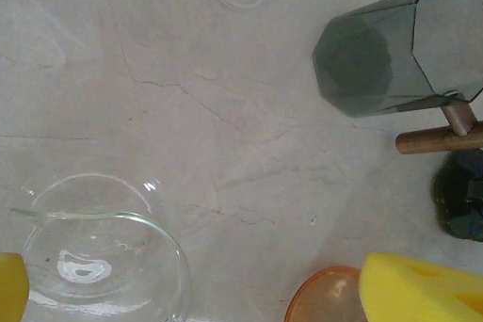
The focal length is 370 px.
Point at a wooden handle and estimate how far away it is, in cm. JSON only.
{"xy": [433, 140], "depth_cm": 29.2}
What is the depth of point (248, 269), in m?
0.30
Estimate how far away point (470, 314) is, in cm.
6.1
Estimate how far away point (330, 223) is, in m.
0.32
